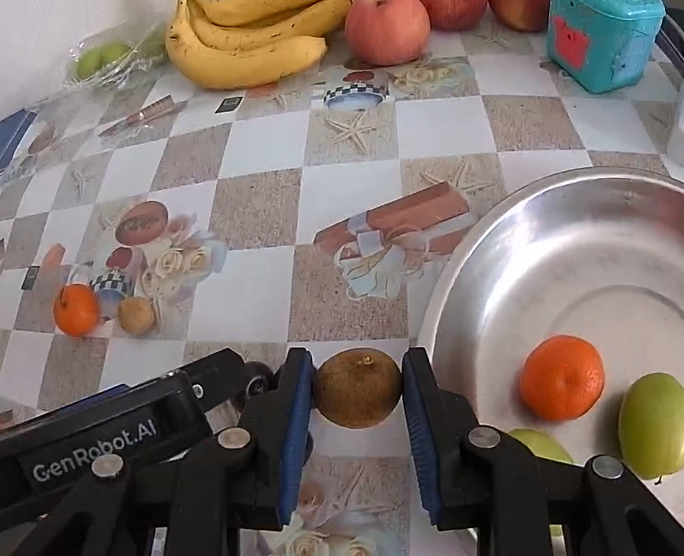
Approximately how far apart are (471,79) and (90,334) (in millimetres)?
349

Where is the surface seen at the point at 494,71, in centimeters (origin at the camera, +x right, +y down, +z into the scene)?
(12.4, -16.8, 29.3)

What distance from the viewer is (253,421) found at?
3.42 inches

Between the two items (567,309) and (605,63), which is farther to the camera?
(605,63)

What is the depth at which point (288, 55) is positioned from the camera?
316 millimetres

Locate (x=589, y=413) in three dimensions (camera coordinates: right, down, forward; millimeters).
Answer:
(123, 70, 173)

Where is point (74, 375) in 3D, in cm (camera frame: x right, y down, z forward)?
(-19.0, 7.2, 24.5)

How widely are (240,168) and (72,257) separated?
0.17 metres

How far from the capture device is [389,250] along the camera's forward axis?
239 millimetres

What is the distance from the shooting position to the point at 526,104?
0.27 metres

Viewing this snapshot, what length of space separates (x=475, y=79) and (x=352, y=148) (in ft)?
0.39

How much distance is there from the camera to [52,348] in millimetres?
261

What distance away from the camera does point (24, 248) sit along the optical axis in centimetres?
32.1

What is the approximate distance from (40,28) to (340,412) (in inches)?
25.36

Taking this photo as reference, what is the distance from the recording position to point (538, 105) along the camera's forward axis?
269mm

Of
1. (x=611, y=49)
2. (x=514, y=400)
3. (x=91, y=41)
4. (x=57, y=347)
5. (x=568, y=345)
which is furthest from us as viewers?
(x=91, y=41)

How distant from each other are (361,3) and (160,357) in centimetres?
30.7

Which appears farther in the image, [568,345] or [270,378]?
[270,378]

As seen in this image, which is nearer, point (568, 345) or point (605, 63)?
point (568, 345)

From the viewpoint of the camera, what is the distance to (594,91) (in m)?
0.26

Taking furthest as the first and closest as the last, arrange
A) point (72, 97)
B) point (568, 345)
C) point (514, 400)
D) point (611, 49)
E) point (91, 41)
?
point (72, 97) → point (91, 41) → point (611, 49) → point (514, 400) → point (568, 345)

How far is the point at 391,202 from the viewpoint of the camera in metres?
0.25

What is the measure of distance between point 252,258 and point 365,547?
179 mm
